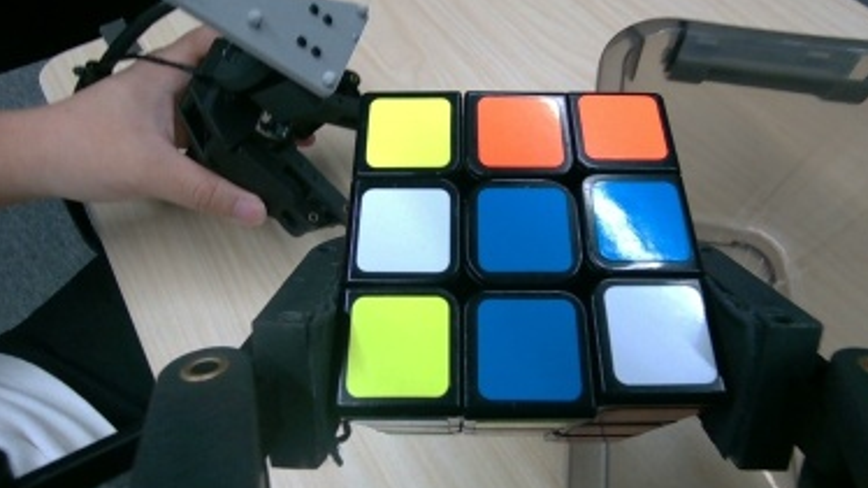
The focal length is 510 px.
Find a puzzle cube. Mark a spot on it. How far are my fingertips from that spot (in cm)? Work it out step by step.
Where the fingertips would meet: at (503, 263), depth ≈ 11.2 cm
Puzzle cube: at (527, 245), depth ≈ 8.1 cm
Forward = object depth − fingertip depth = 8.1 − 11.2 = -3.1 cm
Right of the fingertips ≈ 0.1 cm
Down from the fingertips ≈ -0.5 cm
Distance = √(forward² + right² + down²) = √((-3.1)² + 0.1² + (-0.5)²) = 3.1 cm
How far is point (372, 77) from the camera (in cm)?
38.8
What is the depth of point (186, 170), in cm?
24.4
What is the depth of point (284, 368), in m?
0.067
